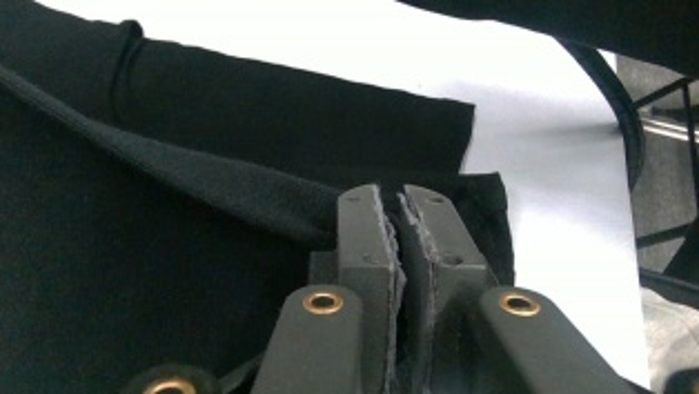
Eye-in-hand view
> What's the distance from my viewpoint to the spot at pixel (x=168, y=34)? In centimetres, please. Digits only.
31.1
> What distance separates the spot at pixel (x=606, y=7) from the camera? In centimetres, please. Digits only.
18.2
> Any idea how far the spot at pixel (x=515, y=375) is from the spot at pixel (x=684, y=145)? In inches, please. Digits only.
61.7
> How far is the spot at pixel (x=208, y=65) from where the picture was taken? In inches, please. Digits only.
11.3
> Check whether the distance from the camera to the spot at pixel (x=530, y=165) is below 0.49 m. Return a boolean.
true
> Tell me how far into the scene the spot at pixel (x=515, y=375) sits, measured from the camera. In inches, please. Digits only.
2.4
